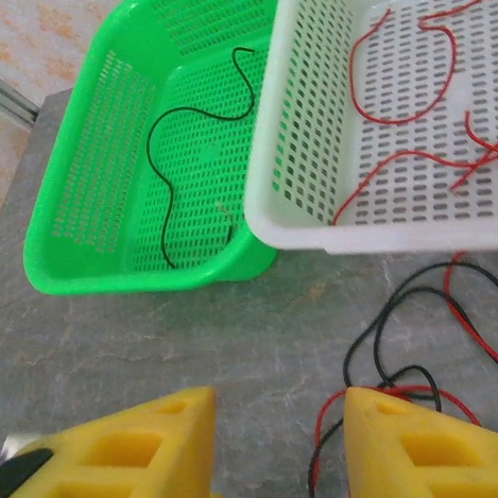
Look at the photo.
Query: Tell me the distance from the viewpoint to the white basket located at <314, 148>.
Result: 0.342 m
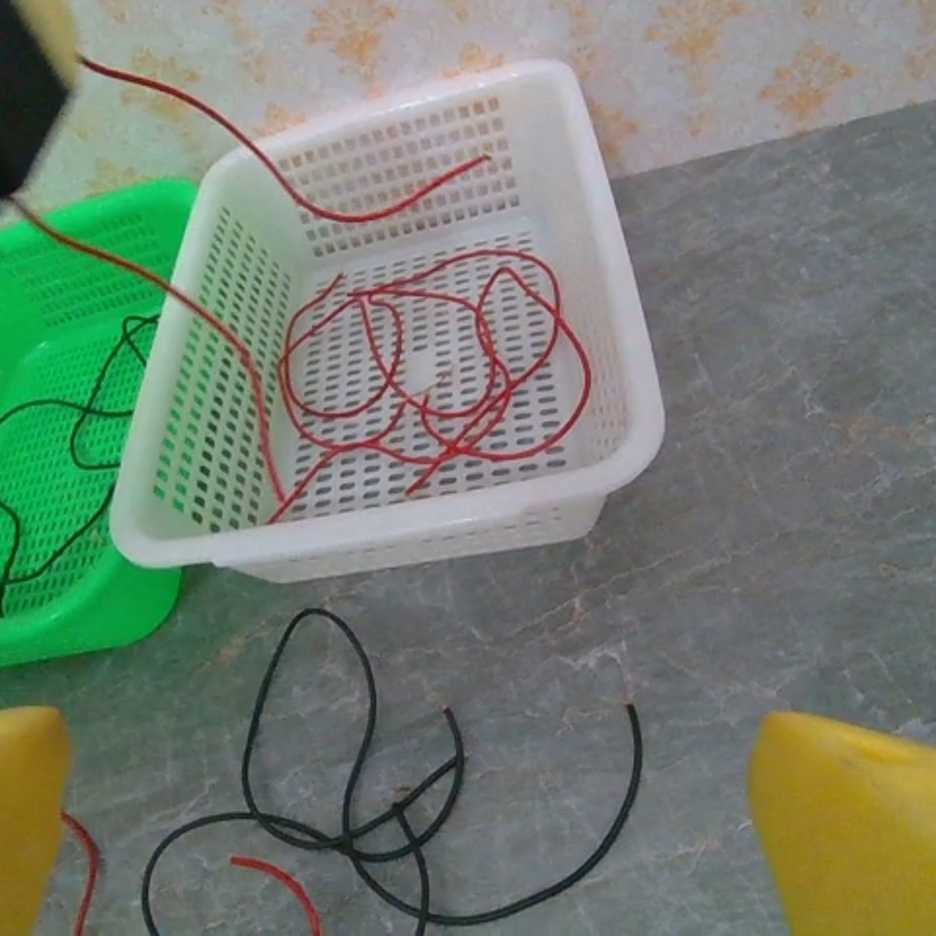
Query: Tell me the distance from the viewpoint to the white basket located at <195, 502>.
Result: 0.421 m
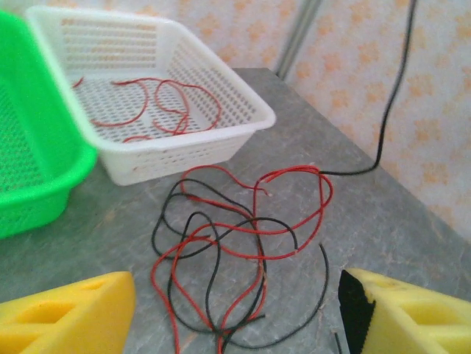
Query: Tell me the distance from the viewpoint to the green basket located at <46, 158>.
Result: 0.364 m
